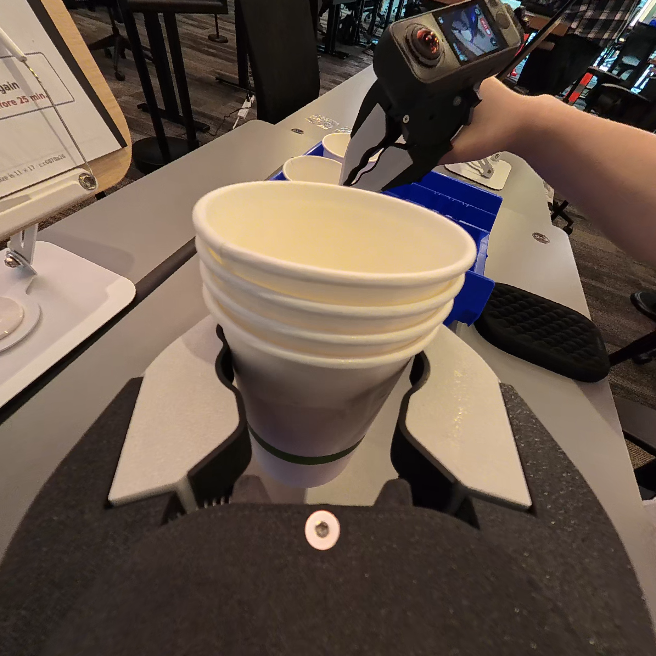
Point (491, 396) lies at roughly 8.3cm from the camera.
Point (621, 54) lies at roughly 344.7cm from the camera.
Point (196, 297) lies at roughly 34.6cm from the camera.
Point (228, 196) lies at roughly 10.4cm from the camera.
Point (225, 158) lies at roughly 55.8cm from the camera.
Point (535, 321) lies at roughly 40.5cm from the camera.
